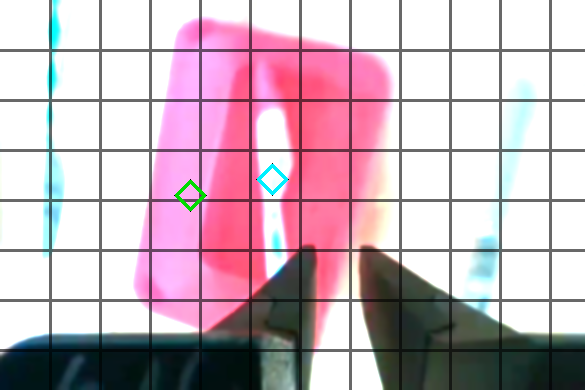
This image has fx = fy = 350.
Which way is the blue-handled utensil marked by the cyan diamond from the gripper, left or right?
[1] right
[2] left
[2]
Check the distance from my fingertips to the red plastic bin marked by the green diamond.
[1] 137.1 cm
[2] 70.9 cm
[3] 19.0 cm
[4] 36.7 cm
[3]
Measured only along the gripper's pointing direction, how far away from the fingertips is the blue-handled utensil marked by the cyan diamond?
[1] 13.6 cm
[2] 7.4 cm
[1]
